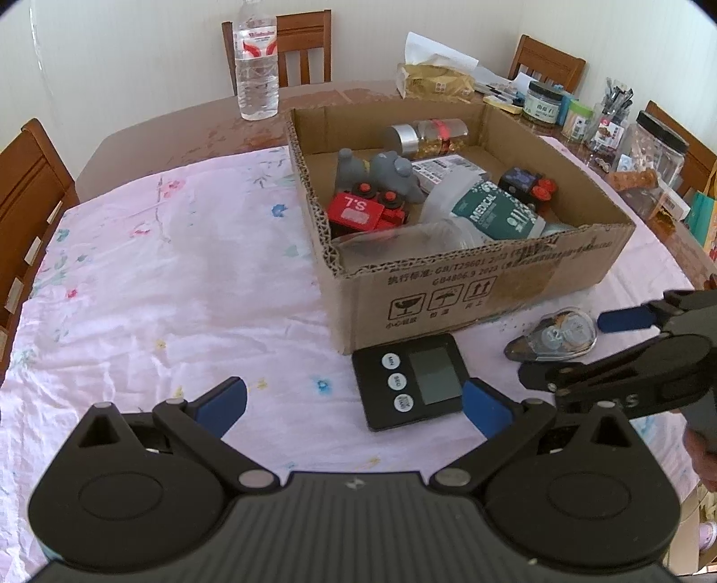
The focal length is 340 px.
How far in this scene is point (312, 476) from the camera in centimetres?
6.0

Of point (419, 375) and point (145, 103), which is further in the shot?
point (145, 103)

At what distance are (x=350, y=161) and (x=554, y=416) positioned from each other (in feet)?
0.74

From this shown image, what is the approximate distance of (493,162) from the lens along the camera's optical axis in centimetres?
34.8

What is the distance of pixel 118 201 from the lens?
0.31 m

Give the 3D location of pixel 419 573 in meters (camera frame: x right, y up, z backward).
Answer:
(0.009, -0.040, -0.036)

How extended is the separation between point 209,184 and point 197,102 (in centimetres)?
99.0

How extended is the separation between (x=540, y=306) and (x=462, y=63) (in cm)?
45.0

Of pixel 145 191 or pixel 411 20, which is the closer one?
pixel 145 191

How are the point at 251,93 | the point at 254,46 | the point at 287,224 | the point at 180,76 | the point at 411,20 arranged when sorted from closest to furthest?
the point at 287,224 → the point at 254,46 → the point at 251,93 → the point at 180,76 → the point at 411,20

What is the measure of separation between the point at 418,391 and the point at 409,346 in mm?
30

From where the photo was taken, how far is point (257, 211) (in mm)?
291

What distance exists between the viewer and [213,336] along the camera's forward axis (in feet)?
0.68

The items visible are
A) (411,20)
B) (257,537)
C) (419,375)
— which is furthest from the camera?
(411,20)

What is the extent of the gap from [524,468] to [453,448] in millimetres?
125

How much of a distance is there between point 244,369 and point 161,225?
0.601 ft

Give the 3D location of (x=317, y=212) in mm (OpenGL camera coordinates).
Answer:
(-20, 48, -172)

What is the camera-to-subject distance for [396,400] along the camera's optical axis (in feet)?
0.59

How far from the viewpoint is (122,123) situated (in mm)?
893

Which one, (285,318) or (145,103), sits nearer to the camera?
(285,318)

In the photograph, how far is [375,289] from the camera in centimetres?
15.6

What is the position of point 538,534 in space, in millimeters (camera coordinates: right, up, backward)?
(31, -39, -39)

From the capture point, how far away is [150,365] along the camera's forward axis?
191 mm
